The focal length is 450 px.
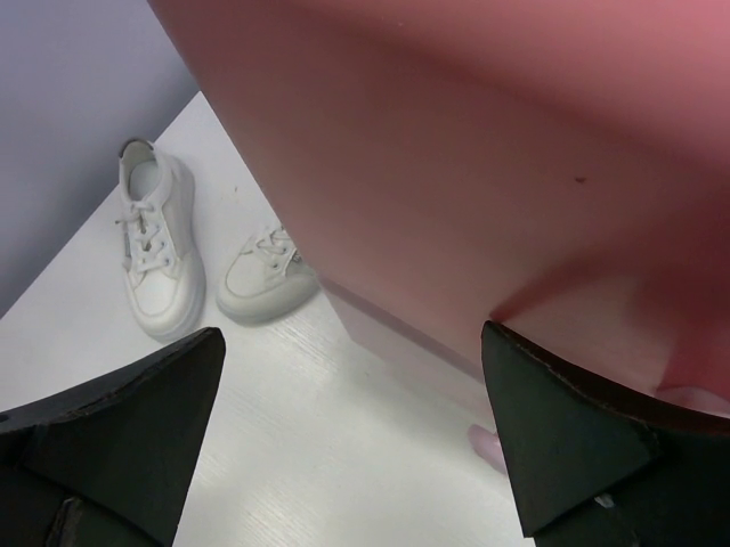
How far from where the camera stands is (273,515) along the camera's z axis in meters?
0.454

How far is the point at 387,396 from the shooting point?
483 mm

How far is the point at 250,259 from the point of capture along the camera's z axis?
0.498 metres

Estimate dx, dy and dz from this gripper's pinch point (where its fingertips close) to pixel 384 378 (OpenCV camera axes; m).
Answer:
(0.024, 0.091, 0.340)

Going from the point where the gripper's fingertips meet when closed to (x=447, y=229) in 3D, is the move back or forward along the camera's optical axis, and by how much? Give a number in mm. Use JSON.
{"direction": "back", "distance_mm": 31}

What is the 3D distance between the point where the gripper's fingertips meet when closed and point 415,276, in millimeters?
32

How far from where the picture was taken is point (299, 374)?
49.8 centimetres

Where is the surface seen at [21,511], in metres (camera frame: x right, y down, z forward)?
(-0.050, 0.034, 0.064)

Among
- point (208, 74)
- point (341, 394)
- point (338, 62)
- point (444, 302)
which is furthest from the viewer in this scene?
point (341, 394)

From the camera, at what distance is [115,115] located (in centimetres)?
59.3

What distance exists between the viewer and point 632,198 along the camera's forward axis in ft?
0.238

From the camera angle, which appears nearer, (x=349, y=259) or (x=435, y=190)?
(x=435, y=190)

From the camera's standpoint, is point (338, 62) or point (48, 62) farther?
point (48, 62)

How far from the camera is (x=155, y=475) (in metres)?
0.102

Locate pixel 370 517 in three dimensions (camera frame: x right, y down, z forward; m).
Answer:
(0.003, 0.240, 0.446)

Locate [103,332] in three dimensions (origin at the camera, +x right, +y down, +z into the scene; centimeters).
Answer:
(-31.3, 6.6, 53.1)

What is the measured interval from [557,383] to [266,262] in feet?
1.389

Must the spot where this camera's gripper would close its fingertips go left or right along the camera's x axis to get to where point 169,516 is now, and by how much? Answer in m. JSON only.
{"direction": "left", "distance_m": 0.043}

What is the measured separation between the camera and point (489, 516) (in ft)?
1.434

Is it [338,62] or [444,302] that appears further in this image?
[444,302]

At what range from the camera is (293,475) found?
465mm

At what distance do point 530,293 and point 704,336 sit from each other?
0.129ft

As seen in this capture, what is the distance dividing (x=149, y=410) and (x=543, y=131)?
0.097 m

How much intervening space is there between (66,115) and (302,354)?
0.406 meters

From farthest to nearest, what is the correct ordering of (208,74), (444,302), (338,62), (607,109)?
1. (444,302)
2. (208,74)
3. (338,62)
4. (607,109)

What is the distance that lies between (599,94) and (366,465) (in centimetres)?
45.8

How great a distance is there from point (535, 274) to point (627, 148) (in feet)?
0.159
